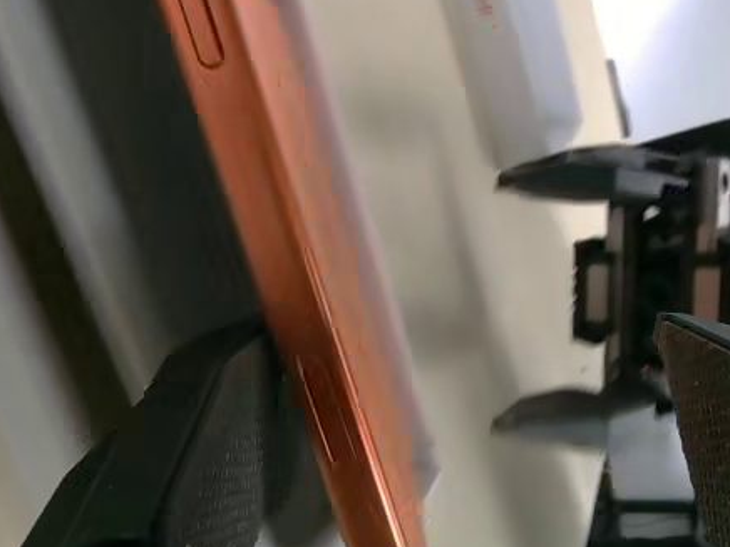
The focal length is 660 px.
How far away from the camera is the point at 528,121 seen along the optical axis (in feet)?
1.084

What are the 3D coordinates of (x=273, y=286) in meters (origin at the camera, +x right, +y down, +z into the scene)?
(-0.012, 0.002, 0.086)

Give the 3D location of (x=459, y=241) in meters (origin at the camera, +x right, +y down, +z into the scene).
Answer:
(0.039, -0.013, 0.272)

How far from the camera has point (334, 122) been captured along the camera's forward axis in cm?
18.0

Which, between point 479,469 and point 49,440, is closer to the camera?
point 49,440

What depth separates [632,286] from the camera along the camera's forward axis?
21.6cm

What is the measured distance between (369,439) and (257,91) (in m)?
0.048

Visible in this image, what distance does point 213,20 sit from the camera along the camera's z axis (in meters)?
0.081

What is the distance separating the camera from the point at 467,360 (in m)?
0.263

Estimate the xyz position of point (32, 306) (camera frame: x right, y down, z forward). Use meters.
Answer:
(-0.050, 0.005, 0.104)

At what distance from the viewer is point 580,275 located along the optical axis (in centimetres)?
22.9

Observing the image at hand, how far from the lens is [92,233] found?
111mm

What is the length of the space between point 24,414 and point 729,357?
99 mm

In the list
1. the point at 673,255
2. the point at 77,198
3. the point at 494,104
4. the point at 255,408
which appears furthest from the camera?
the point at 494,104

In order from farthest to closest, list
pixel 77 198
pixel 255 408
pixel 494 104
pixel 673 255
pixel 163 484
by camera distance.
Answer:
pixel 494 104 > pixel 673 255 > pixel 77 198 > pixel 255 408 > pixel 163 484

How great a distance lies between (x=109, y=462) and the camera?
0.065 meters

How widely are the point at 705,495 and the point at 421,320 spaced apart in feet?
0.500

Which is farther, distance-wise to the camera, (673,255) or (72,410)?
(673,255)

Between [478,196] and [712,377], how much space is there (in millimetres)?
218

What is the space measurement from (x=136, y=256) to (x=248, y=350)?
0.041 meters

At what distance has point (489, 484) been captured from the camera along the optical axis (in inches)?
10.33

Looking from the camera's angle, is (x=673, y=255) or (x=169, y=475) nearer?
(x=169, y=475)
